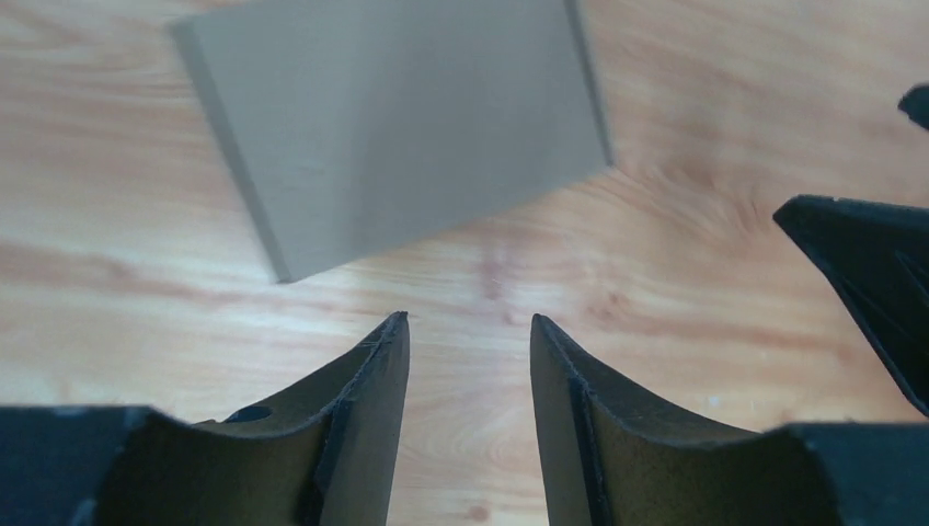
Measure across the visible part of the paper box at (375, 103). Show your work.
Actual size ~ 22.3 cm
Edge pixels: (223, 155), (582, 34)
Apparent size = sqrt((582 - 223)**2 + (155 - 34)**2) = 379 px
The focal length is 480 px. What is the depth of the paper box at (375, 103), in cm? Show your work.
Distance from the camera = focal length * actual size / apparent size = 480 * 22.3 / 379 = 28.2 cm
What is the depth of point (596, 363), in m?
0.105
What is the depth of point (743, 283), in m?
0.351
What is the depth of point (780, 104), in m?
0.335
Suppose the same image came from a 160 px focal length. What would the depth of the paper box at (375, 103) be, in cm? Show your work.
Distance from the camera = focal length * actual size / apparent size = 160 * 22.3 / 379 = 9.4 cm
